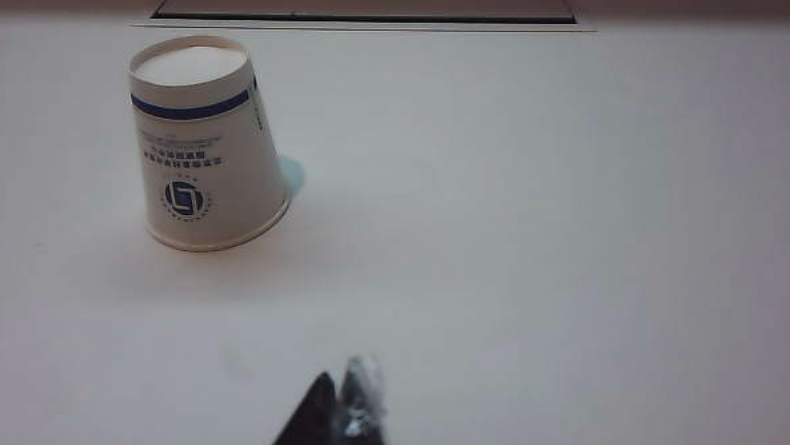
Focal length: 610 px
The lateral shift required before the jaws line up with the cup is 0.08 metres left.
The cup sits 0.28 metres from the camera.
